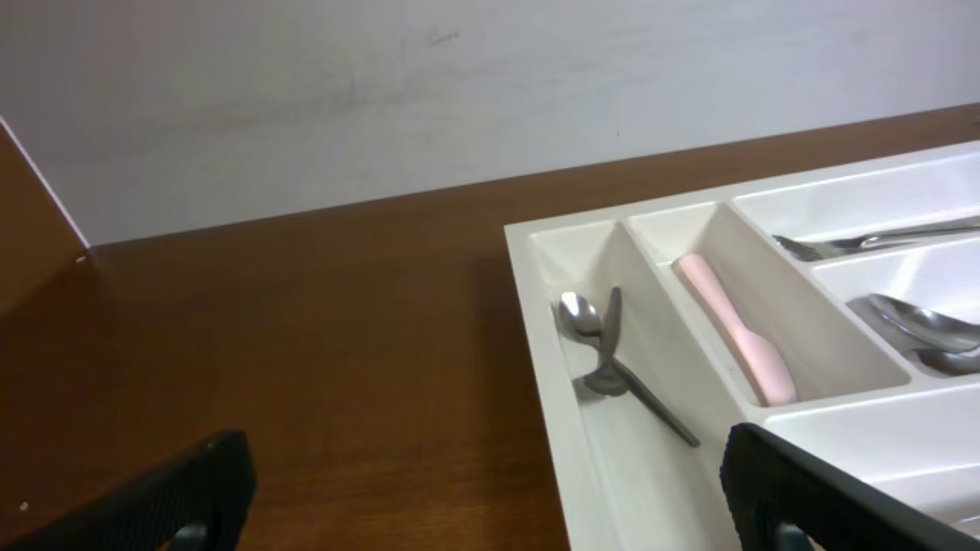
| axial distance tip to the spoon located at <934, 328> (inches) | 6.8 |
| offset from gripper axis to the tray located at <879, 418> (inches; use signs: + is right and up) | [6.9, -3.2] |
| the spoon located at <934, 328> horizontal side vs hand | right |
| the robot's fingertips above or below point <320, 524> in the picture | above |
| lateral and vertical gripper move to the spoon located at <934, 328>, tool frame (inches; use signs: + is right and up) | [10.1, -3.1] |
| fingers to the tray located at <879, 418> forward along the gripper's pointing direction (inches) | 3.9 |
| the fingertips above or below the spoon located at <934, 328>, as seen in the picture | below |
